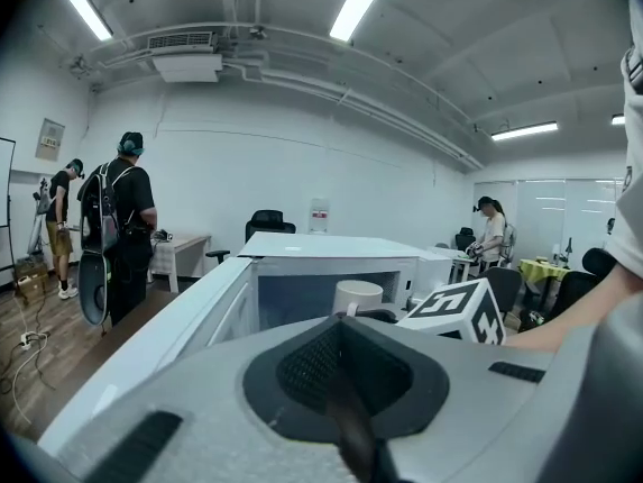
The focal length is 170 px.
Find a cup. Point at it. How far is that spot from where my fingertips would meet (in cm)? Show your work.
Where the fingertips would meet: at (349, 312), depth ≈ 11.0 cm
Cup: at (358, 297), depth ≈ 25.6 cm
Ahead = object depth - fingertip depth = 25.6 - 11.0 = 14.6 cm
Right of the fingertips ≈ 2.5 cm
Down from the fingertips ≈ 4.6 cm
Total distance = sqrt(ahead^2 + right^2 + down^2) = sqrt(14.6^2 + 2.5^2 + 4.6^2) = 15.5 cm
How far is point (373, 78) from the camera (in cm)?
207.4
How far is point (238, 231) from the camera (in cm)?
211.2
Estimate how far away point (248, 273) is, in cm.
20.8
